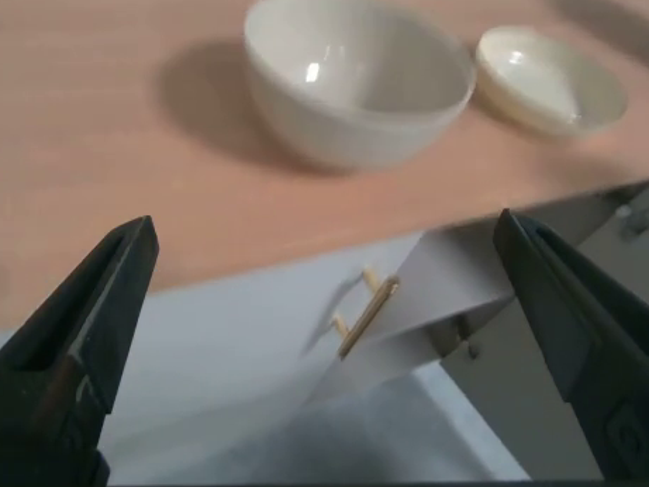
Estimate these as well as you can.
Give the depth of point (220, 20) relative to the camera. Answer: The depth is 374 millimetres.
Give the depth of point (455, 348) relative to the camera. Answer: The depth is 947 millimetres.
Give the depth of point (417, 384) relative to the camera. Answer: The depth is 1094 millimetres.
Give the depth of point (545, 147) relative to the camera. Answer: The depth is 383 millimetres.
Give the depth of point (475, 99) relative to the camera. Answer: The depth is 403 millimetres.
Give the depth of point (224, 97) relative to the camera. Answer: The depth is 305 millimetres.
